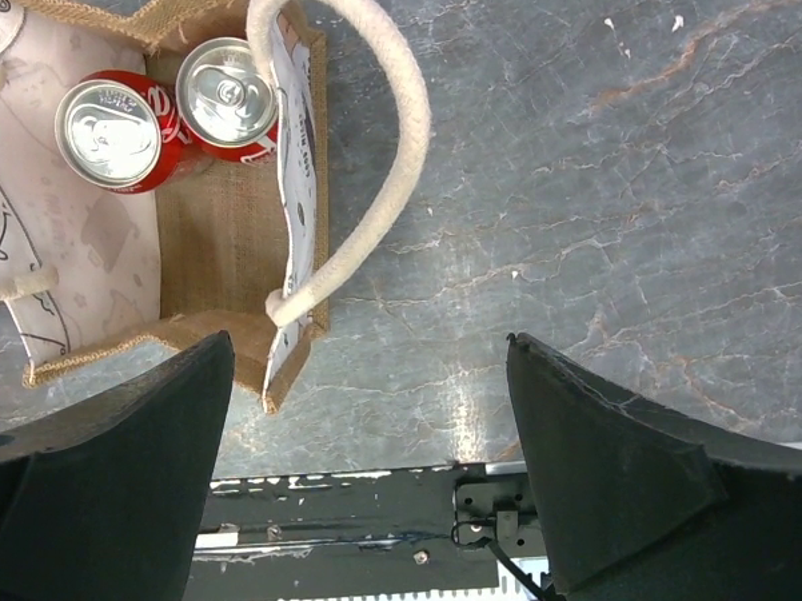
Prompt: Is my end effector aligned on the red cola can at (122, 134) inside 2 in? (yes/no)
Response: No.

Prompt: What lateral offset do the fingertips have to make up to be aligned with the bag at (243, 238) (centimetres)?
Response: Best guess: 9.5 cm left.

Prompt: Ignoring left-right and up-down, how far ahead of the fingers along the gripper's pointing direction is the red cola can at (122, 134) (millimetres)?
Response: Estimated 151 mm.

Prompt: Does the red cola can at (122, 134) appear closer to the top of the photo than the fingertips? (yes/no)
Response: Yes.

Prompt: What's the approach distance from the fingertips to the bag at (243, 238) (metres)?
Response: Something like 0.196 m.

